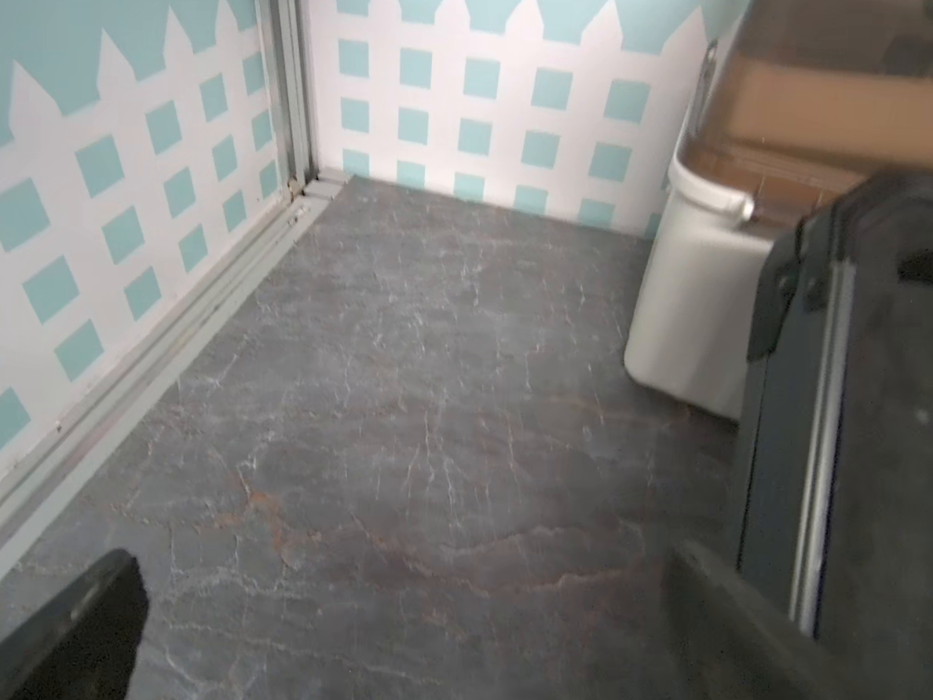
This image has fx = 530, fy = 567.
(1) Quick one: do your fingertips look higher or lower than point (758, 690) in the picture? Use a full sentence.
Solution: The fingertips are higher in the picture.
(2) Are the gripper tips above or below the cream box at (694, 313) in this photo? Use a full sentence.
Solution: In the photo, the gripper tips are below the cream box at (694, 313).
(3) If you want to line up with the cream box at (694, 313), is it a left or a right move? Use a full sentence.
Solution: Relative to my fingers, the cream box at (694, 313) is on my right.
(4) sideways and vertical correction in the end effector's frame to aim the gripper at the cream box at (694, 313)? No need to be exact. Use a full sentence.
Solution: Aligning the claw with the cream box at (694, 313) in the gripper's frame takes 15 cm right and 4 cm down.
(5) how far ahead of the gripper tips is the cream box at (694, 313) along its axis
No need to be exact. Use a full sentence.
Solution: The along-axis distance from the fingertips to the cream box at (694, 313) works out to 17 cm.
